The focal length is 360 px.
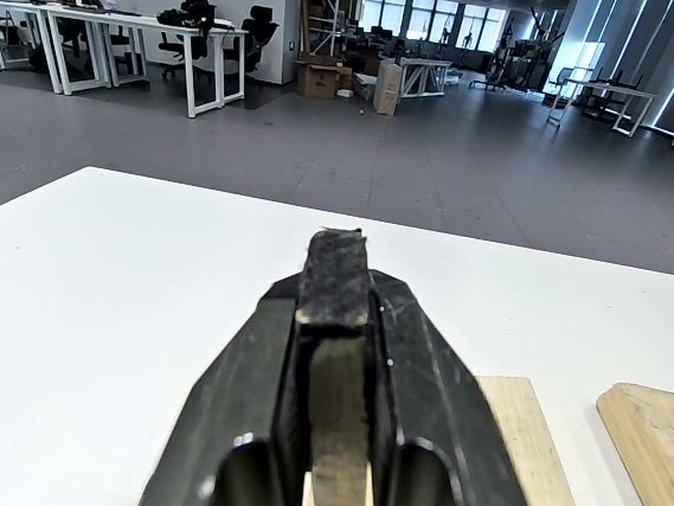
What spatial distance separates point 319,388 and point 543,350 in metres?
0.264

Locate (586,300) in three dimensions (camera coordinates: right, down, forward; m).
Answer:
(0.235, 0.045, 0.329)

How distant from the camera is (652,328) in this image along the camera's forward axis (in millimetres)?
306

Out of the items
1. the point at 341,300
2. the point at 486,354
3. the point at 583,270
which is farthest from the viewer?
the point at 583,270

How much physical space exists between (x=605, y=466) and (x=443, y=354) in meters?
0.213

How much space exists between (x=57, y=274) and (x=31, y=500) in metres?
0.171

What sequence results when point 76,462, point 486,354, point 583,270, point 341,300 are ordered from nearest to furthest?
point 341,300 → point 76,462 → point 486,354 → point 583,270

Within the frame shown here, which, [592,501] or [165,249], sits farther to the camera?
[165,249]

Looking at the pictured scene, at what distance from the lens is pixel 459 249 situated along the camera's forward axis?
0.378 m

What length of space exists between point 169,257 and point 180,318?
7.6 cm

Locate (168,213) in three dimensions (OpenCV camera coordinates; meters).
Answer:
(-0.168, -0.039, 0.367)

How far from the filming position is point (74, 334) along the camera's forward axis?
231 mm

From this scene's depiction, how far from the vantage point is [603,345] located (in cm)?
28.0

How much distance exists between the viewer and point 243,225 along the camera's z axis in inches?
14.42

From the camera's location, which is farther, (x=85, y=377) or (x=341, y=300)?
(x=85, y=377)

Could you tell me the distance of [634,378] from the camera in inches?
9.95

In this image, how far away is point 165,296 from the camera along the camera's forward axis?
0.269m

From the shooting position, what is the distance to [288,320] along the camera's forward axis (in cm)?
6.9

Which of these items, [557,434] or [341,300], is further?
[557,434]

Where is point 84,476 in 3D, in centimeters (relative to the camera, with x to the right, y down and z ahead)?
(-11.4, 10.2, 16.4)

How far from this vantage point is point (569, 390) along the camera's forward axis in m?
0.237

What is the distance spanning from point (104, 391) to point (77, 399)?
0.013m

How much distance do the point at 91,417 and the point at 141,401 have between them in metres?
0.023
